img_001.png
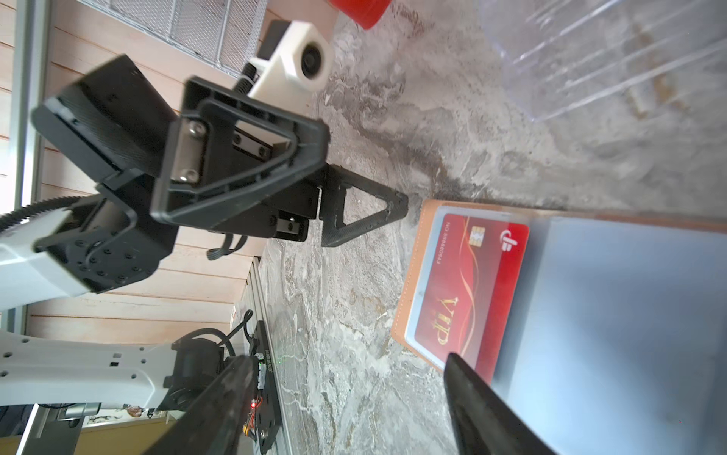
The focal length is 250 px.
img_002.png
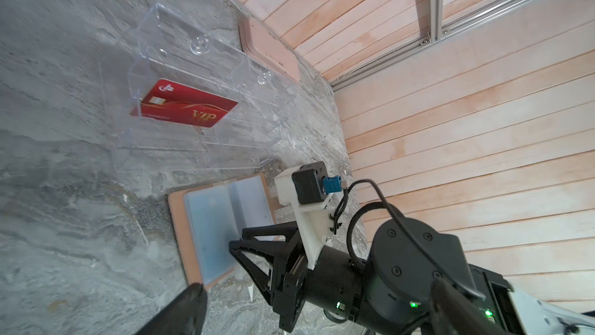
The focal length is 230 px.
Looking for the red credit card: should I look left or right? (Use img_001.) right
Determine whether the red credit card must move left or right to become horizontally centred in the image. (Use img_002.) right
